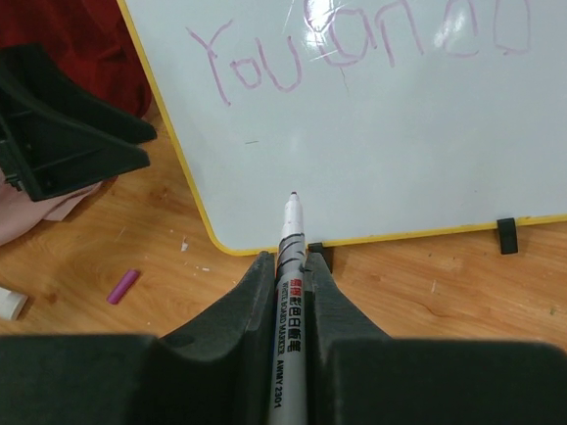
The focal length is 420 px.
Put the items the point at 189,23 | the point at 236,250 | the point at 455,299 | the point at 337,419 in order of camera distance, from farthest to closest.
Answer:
the point at 236,250 → the point at 455,299 → the point at 189,23 → the point at 337,419

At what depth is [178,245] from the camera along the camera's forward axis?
0.468m

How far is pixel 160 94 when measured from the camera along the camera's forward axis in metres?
0.349

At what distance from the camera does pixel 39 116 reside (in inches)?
11.61

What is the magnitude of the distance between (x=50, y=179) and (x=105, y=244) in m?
0.201

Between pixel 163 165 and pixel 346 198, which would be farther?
pixel 163 165

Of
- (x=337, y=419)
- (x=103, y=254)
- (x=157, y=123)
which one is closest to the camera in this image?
(x=337, y=419)

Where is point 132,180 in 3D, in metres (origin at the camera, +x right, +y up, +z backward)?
(-0.188, 0.040, -0.539)

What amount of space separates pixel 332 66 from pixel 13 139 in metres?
0.226

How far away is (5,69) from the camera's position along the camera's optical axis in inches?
11.13

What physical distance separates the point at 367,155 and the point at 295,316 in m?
0.259

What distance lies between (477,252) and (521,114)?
12.3 centimetres

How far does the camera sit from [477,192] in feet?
1.052

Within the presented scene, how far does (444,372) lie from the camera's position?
32 mm

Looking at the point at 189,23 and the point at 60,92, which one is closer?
the point at 189,23

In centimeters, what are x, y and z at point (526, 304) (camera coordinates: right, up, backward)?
(19.4, -7.3, -32.1)

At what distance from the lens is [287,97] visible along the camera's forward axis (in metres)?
0.326

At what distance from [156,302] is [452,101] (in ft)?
1.127

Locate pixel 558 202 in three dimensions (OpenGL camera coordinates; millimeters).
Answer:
(212, 8, -307)

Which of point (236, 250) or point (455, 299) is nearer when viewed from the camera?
point (455, 299)

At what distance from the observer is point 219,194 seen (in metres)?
0.380

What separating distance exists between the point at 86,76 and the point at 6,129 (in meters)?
0.273

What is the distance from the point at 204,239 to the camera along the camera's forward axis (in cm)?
46.0
